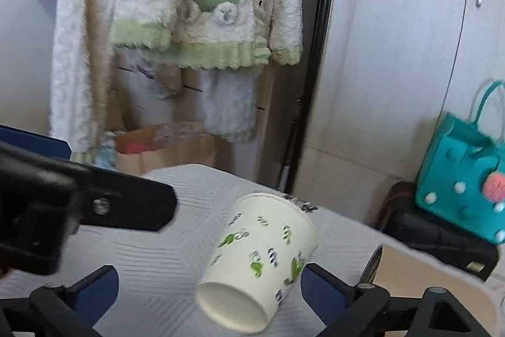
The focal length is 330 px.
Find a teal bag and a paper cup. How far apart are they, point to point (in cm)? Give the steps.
Teal bag: pixel (478, 184), depth ~ 51.9 cm
Paper cup: pixel (267, 243), depth ~ 19.9 cm
Gap in the image plane ~ 54.4 cm
Depth gap = 51.9 - 19.9 = 32.0 cm
Total distance = sqrt(gap in the image plane**2 + depth gap**2) = sqrt(54.4**2 + 32.0**2) = 63.1 cm
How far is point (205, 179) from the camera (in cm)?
34.9
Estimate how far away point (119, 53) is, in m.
1.158
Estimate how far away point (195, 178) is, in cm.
34.9
